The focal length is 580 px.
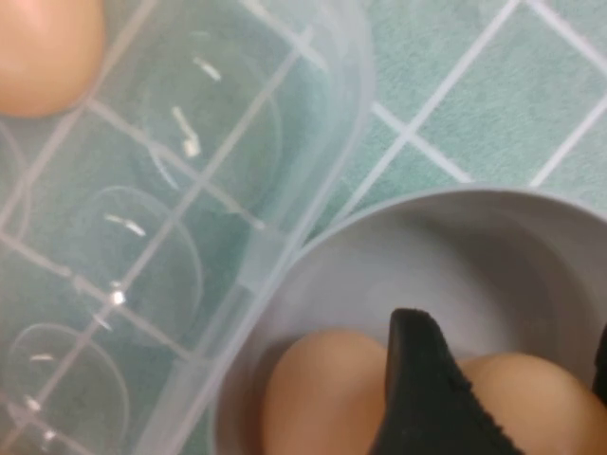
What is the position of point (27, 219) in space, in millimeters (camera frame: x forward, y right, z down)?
(181, -87, -4)

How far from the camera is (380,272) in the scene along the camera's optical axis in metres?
0.174

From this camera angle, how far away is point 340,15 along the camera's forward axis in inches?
6.56

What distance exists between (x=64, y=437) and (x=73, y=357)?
2.9cm

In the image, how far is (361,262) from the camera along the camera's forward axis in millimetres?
172

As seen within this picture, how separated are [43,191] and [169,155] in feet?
0.135

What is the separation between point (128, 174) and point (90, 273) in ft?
0.113

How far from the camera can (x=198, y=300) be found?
7.30 inches

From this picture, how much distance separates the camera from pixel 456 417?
7.3 centimetres

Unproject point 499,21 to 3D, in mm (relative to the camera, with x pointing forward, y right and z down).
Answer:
(165, 55, -60)

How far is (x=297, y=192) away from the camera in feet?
0.582

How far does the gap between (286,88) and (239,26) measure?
22 mm

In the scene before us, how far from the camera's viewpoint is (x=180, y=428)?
7.66 inches

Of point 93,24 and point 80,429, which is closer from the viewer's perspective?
point 93,24

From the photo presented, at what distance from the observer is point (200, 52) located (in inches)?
6.69

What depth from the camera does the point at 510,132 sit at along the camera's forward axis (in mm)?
172

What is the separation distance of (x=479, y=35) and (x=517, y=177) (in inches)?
1.70

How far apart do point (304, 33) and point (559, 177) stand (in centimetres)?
8.7

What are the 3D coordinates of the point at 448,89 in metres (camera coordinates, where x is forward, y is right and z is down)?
(0.170, 0.042, -0.042)

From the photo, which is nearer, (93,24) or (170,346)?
(93,24)
